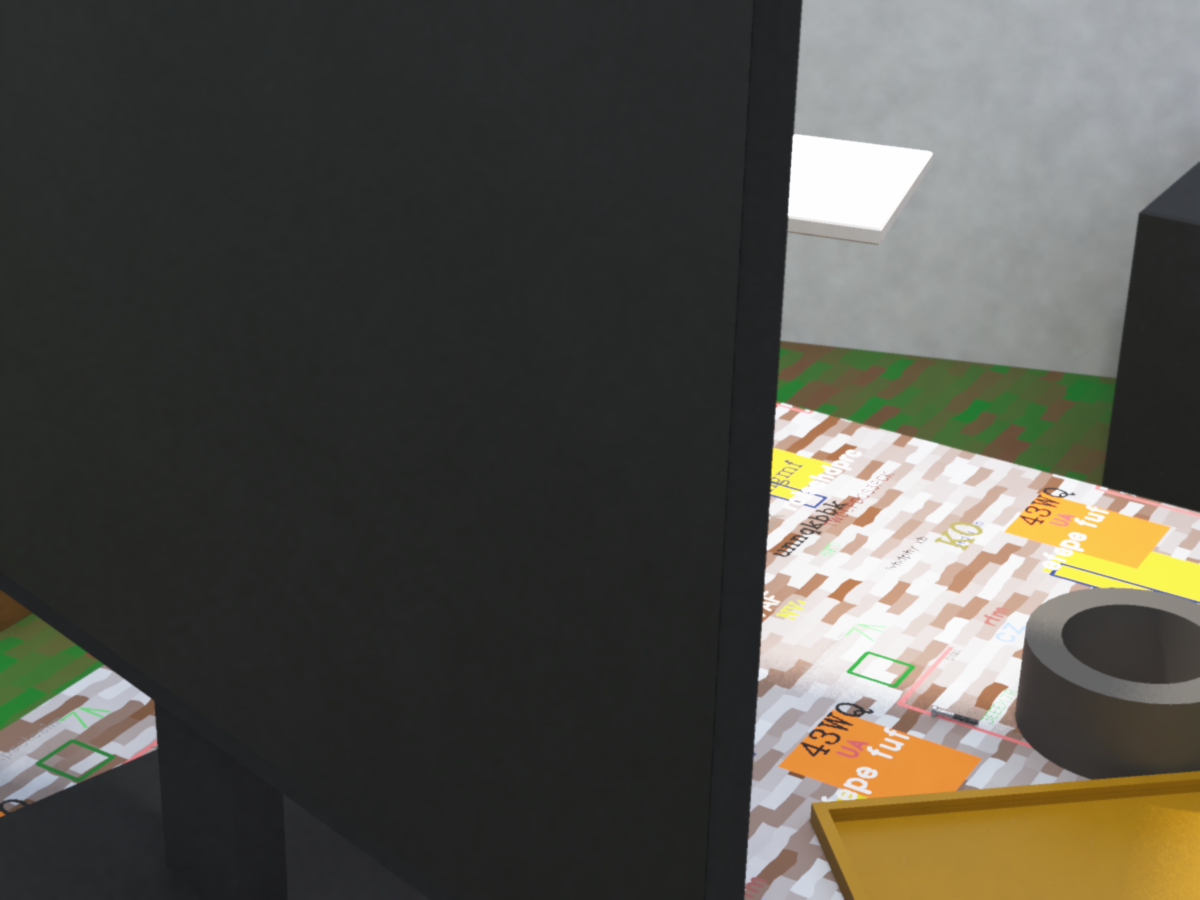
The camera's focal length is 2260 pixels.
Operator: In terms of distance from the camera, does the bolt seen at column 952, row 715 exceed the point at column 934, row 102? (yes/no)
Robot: no
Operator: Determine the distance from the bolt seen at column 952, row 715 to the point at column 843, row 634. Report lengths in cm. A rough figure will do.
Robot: 10 cm
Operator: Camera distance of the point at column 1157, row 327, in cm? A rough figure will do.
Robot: 307 cm
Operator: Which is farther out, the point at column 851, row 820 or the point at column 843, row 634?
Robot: the point at column 843, row 634
